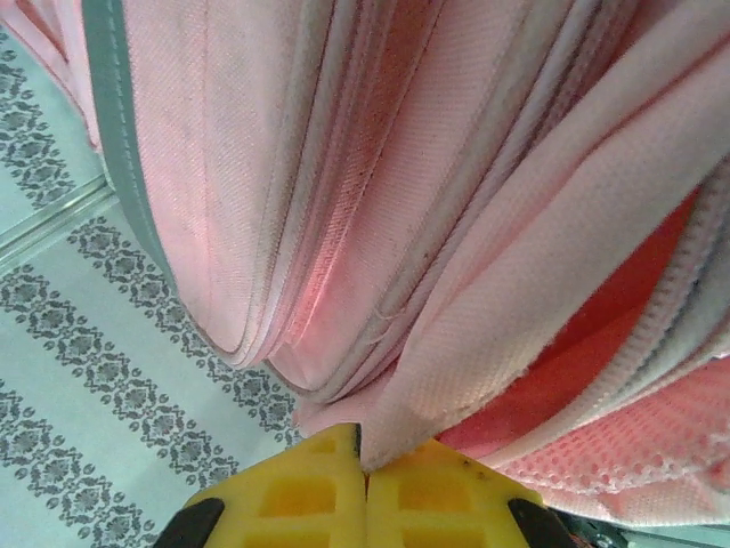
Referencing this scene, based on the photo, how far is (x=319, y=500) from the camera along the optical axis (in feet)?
0.227

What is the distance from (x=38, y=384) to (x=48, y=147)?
345 millimetres

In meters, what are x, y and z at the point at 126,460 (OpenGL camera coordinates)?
(-0.359, -0.273, -0.667)

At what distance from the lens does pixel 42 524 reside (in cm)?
60.9

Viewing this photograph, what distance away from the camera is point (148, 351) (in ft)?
2.388

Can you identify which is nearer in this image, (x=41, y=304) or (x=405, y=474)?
(x=405, y=474)

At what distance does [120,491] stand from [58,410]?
0.496 ft

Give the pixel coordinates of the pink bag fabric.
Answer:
(456,377)

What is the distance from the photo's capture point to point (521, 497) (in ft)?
0.208

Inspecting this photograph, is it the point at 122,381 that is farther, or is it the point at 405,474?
the point at 122,381

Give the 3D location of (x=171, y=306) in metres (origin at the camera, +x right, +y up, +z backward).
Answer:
(-0.330, -0.047, -0.762)

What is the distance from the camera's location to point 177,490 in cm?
67.7

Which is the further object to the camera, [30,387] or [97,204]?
[97,204]

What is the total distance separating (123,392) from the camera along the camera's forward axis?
0.697 meters

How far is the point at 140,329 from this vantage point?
2.411 feet

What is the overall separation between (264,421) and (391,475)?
0.733 meters

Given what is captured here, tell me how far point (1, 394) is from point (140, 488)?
0.241 metres

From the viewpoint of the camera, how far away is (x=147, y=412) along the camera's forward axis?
2.290ft
